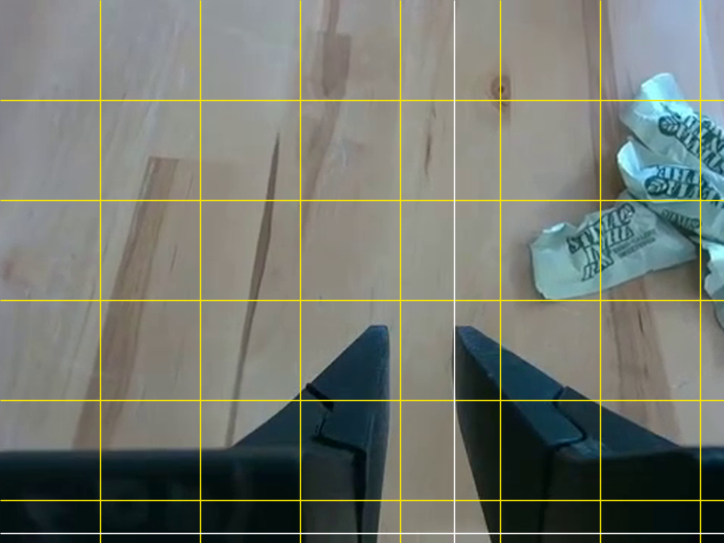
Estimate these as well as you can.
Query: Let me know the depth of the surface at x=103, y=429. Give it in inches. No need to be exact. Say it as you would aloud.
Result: Six inches
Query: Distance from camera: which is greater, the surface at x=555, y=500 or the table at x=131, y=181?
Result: The table at x=131, y=181
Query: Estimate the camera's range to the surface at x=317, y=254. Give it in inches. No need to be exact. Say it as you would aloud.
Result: Seven inches
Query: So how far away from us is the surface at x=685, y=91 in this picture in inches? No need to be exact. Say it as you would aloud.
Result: Eight inches
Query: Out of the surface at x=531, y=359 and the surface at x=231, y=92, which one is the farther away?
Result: The surface at x=231, y=92
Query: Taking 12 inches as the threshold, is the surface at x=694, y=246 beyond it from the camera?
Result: No
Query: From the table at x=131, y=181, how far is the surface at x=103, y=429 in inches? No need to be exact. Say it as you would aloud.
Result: Three inches
